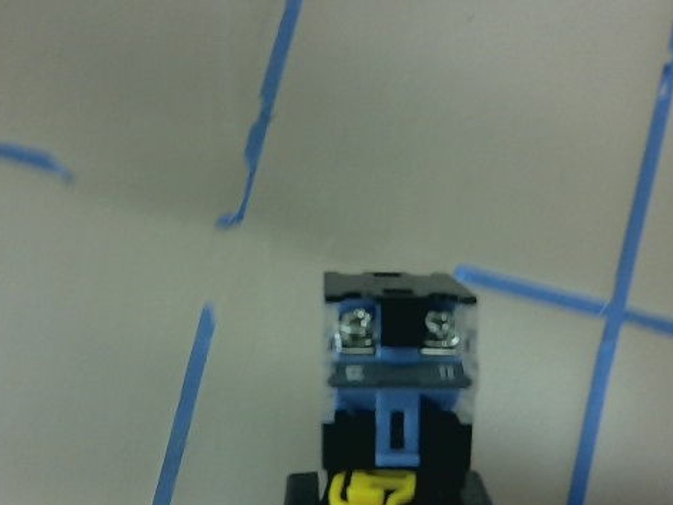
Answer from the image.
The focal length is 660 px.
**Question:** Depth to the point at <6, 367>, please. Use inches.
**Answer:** approx. 15.3 inches

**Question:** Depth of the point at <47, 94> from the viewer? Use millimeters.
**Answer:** approx. 405 millimeters

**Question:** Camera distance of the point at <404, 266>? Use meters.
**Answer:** approx. 0.403 meters

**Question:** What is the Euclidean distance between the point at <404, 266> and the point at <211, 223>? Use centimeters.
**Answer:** approx. 12.0 centimeters

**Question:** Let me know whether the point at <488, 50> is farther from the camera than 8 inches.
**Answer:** yes

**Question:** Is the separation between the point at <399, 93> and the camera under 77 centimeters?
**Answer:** yes

